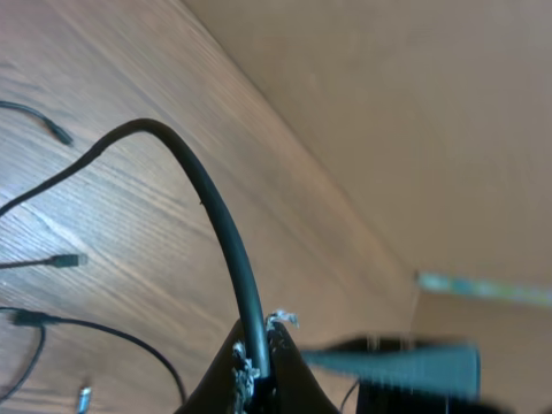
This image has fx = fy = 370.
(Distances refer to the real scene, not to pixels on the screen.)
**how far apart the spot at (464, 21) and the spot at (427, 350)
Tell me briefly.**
Approximately 42.7 centimeters.

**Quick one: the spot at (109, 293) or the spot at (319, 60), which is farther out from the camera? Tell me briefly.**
The spot at (319, 60) is deeper.

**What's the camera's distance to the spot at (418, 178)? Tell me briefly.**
I'd say 70.7 centimeters.

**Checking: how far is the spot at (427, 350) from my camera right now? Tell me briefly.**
15.7 centimeters from the camera.

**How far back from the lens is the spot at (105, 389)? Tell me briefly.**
Close to 46.8 centimeters.

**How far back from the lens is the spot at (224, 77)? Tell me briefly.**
The camera is 61.9 centimeters from the spot at (224, 77).

